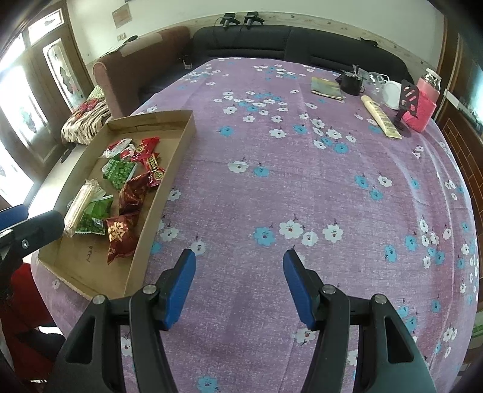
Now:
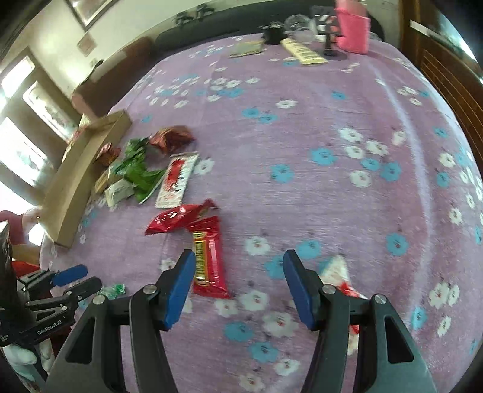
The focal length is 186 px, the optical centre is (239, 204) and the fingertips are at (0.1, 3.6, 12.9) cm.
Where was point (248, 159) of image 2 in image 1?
[370, 235]
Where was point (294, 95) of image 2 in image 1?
[389, 172]
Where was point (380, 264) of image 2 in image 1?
[427, 318]
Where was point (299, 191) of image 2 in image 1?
[399, 270]
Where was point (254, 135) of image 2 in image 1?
[370, 211]
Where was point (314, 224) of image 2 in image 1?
[405, 294]
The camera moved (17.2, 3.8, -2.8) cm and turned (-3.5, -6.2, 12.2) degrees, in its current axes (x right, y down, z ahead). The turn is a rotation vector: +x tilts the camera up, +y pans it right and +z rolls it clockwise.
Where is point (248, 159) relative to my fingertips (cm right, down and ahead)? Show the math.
Same point in image 1: (370, 235)
Lens distortion: too large to triangulate
Depth by eye ≈ 19.4 cm
Right of the camera = (x − centre x) × depth / focal length = (248 − 239) × 19.4 / 186 = 0.9 cm
Down from the camera = (y − centre y) × depth / focal length = (159 − 204) × 19.4 / 186 = -4.7 cm
From the fingertips = (right, down, depth) − fingertips = (0.9, -4.7, 19.4) − (0.1, 3.6, 12.9) = (0.8, -8.3, 6.5) cm
If I closed now, would that point be between the fingertips? no
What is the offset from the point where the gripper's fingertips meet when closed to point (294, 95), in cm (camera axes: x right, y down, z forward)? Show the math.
Same point in image 1: (389, 172)
Lens distortion: too large to triangulate
Depth by eye ≈ 22.3 cm
Right of the camera ≈ 7.8 cm
Down from the camera ≈ -15.4 cm
From the fingertips = (right, down, depth) − fingertips = (7.8, -15.4, 22.3) − (0.1, 3.6, 12.9) = (7.7, -19.0, 9.4) cm
If I closed now, would that point be between the fingertips? no
